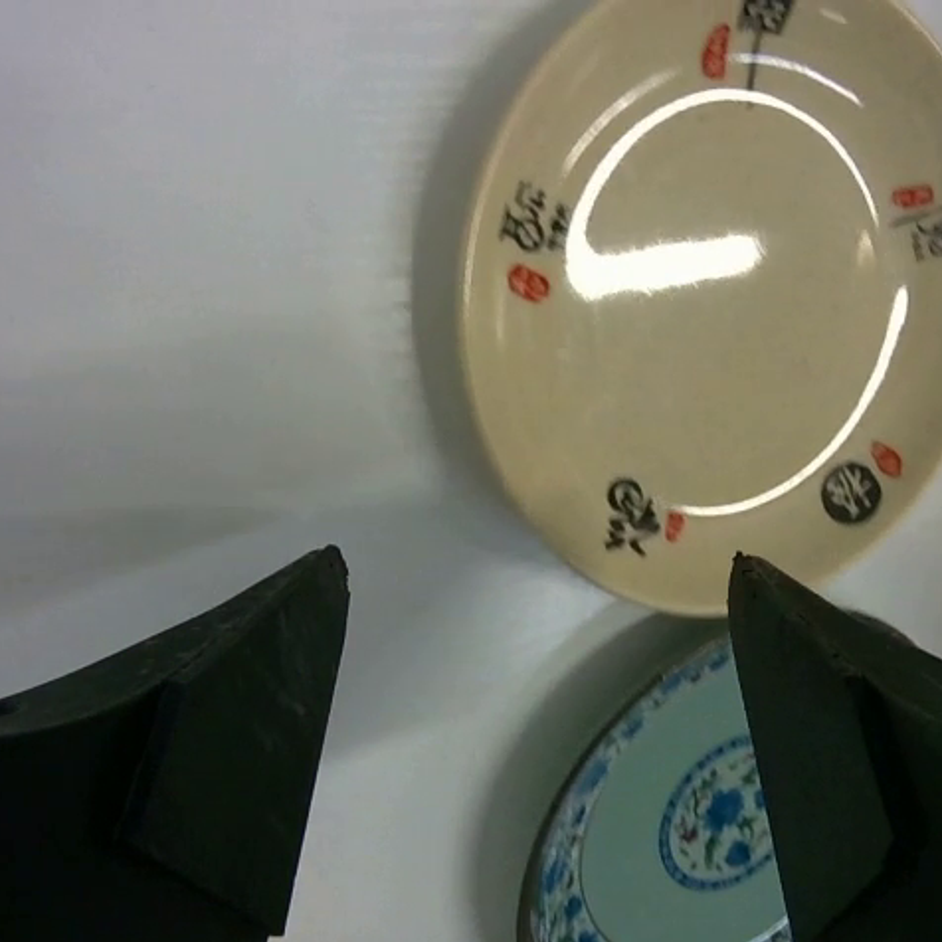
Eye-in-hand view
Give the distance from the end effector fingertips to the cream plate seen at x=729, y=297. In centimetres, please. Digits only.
8.8
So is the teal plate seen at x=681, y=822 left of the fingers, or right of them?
right
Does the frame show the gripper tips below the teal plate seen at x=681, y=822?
no
